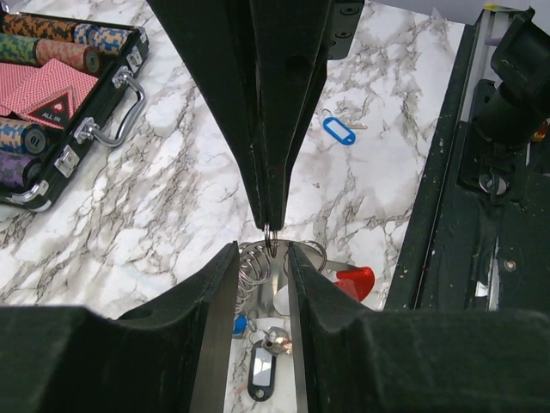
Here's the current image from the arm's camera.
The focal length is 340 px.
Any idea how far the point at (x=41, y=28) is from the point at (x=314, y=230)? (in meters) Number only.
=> 0.467
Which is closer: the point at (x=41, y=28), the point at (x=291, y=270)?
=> point at (x=291, y=270)
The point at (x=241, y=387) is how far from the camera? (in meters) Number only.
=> 0.281
